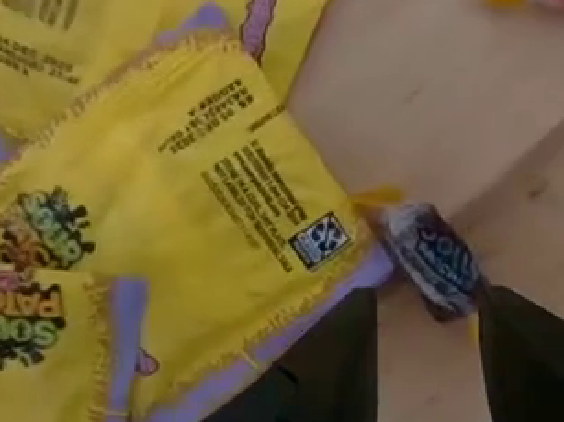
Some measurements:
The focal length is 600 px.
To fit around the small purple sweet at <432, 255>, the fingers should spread 0.6 inches.
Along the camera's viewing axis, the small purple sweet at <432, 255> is 5.4 inches out.
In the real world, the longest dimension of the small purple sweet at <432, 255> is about 1.2 inches.
